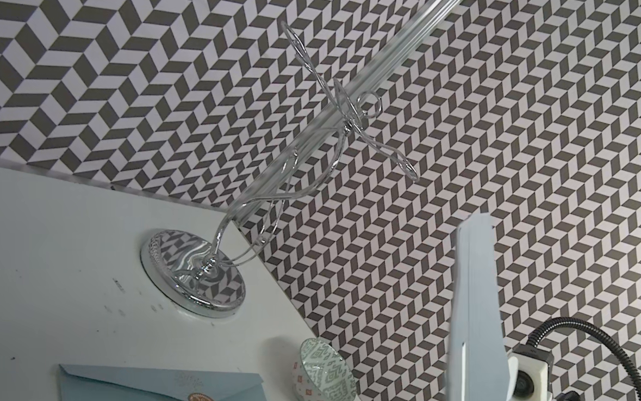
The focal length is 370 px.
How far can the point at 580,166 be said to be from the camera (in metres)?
0.618

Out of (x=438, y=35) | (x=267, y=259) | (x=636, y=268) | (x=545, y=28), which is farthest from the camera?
(x=267, y=259)

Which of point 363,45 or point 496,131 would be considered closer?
point 496,131

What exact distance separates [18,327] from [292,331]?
0.373 meters

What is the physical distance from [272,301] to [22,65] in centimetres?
42.4

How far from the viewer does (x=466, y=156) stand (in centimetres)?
71.7

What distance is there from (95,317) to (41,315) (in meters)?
0.045

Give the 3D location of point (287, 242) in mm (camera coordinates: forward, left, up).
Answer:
(865, 65, -93)

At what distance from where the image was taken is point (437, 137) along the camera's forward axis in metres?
0.748

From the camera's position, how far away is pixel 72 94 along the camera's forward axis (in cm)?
53.5

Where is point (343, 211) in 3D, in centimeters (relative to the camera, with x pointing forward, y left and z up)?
(81.7, -5.6, -2.6)

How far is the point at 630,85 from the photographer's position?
0.602 metres

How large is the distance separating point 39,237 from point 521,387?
52.3 cm

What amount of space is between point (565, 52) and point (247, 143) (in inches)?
24.62

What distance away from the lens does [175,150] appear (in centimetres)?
67.6

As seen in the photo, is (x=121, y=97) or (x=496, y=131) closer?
(x=121, y=97)

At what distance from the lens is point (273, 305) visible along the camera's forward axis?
2.332 feet

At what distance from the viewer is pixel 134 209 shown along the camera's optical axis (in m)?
0.656

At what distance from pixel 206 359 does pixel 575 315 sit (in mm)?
628

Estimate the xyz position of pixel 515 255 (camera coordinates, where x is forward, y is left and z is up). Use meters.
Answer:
(0.646, -0.380, -0.096)

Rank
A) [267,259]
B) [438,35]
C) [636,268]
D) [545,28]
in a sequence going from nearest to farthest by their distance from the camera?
[636,268], [545,28], [438,35], [267,259]

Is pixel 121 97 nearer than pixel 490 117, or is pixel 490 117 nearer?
pixel 121 97

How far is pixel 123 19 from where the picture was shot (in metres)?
0.510
